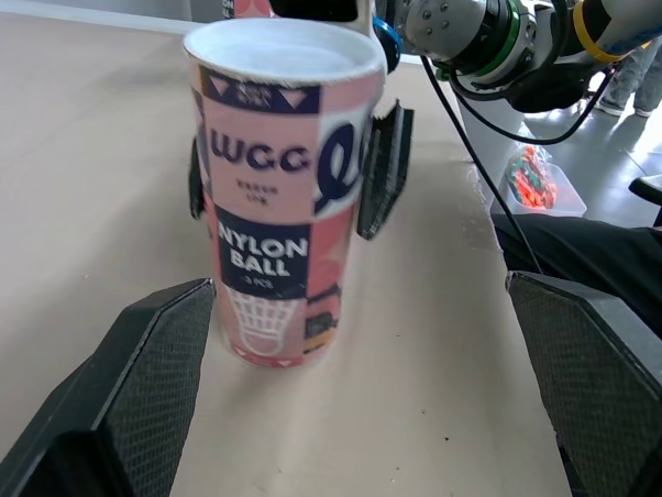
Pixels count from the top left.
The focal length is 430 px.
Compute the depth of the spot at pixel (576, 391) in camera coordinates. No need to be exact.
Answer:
7 centimetres
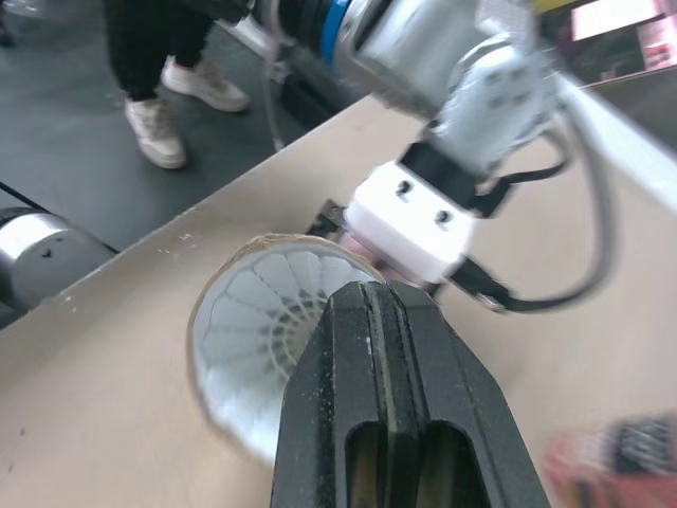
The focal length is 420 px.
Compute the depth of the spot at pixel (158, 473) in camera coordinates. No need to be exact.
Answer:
21 centimetres
